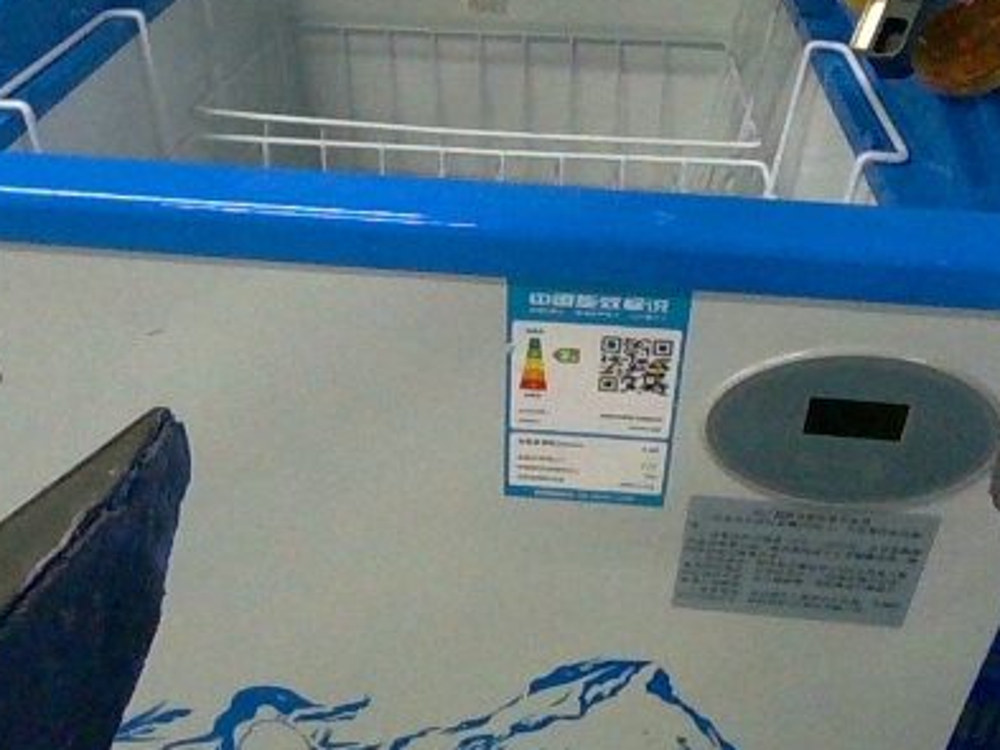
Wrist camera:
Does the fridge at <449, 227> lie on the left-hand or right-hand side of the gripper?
Left
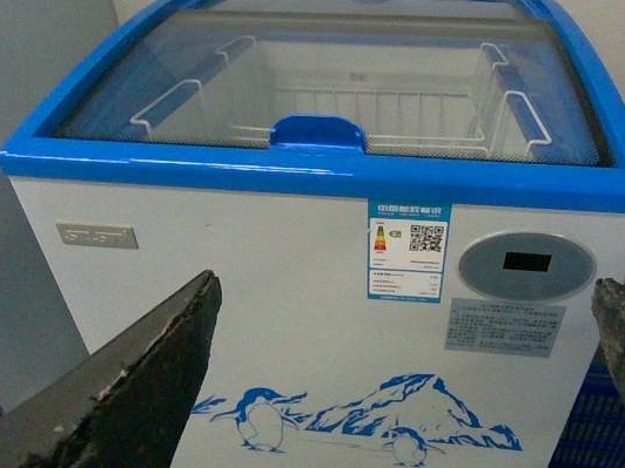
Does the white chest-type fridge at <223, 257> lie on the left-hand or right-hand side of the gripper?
Left
